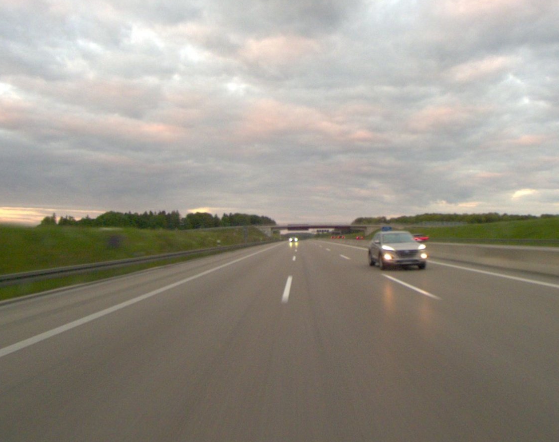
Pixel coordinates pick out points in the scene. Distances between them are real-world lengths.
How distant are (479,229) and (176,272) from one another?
69.2 m

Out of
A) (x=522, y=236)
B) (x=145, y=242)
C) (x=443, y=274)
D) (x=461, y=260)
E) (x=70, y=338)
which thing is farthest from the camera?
(x=522, y=236)

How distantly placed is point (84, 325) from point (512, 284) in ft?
37.6

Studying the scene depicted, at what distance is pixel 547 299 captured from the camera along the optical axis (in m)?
10.1

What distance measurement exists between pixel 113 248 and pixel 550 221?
5513cm

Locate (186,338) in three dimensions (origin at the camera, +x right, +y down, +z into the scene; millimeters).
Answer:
(-1553, 1980, 7583)

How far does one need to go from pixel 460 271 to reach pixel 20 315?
48.2ft

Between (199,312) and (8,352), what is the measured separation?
3896 millimetres

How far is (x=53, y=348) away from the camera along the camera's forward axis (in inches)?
287

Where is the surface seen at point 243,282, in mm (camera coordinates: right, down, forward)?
(-1253, 2253, 16440)

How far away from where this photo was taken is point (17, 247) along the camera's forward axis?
18536mm

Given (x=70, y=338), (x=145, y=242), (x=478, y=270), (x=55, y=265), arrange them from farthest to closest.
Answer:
(x=145, y=242), (x=55, y=265), (x=478, y=270), (x=70, y=338)

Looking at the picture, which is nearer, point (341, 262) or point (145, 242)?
point (341, 262)

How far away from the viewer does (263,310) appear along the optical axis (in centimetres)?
1027

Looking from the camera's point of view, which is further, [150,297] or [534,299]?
[150,297]

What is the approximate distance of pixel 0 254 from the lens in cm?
1723

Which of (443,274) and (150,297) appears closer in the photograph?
(150,297)

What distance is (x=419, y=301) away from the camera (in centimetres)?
1045

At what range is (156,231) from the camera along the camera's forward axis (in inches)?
1499

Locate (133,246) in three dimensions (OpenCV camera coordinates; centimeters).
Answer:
(-957, 172, 3015)

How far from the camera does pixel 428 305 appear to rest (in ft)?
32.1

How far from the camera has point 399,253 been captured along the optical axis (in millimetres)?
22071

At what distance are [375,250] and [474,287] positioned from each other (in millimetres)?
9549
